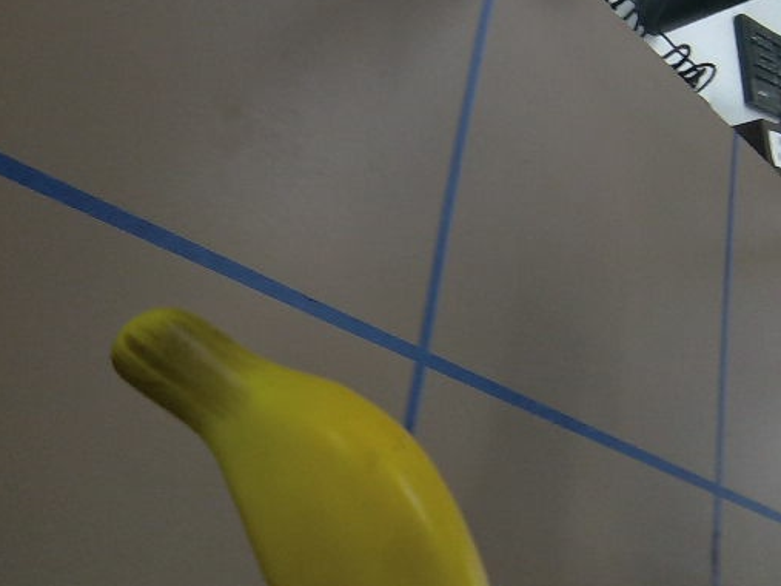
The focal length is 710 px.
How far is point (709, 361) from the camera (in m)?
0.704
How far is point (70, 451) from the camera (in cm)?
33.7
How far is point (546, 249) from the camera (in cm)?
57.4
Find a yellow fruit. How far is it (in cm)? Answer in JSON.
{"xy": [350, 515], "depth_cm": 12.2}
